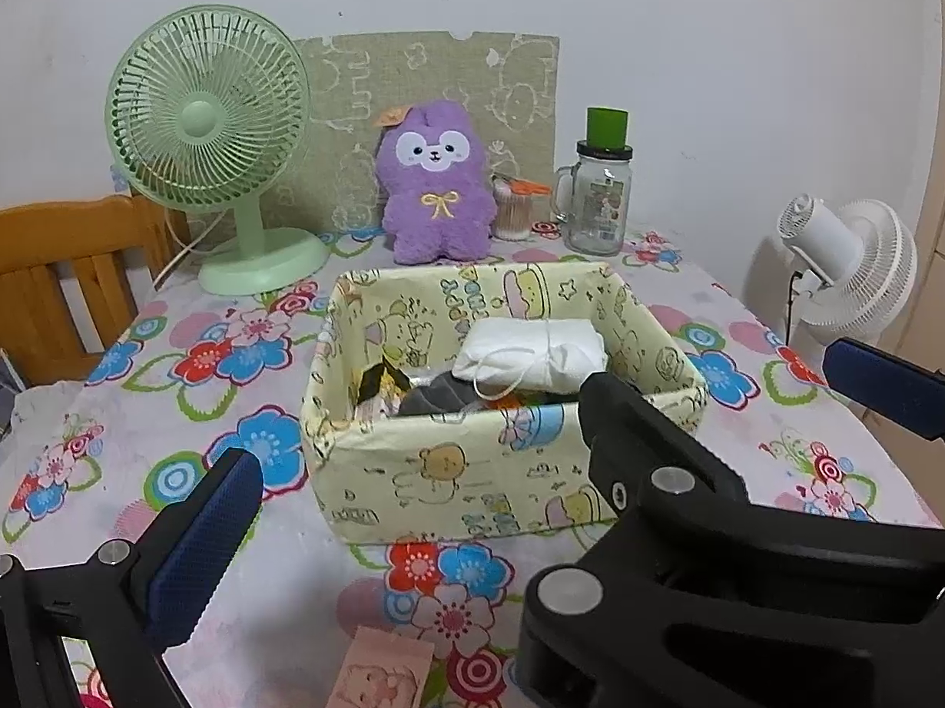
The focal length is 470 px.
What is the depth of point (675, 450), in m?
0.075
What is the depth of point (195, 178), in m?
0.398
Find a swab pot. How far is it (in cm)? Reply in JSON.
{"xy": [516, 212], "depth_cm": 61.1}
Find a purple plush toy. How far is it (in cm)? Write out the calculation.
Location: (439, 185)
Edges: (383, 189), (488, 177)
Size in the image = √((488 − 383)² + (189 − 177)²) = 106 px
Actual size ≈ 13.0 cm
Depth = focal length × actual size / size in the image = 470 × 13.0 / 106 = 57.6 cm
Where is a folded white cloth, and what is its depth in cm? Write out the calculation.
Location: (532, 354)
Edges: (455, 356), (608, 356)
Size in the image = 608 − 455 = 153 px
Actual size ≈ 8.7 cm
Depth = focal length × actual size / size in the image = 470 × 8.7 / 153 = 26.7 cm
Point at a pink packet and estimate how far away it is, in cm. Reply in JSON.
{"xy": [374, 696], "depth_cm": 15.8}
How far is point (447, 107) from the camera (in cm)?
58.7
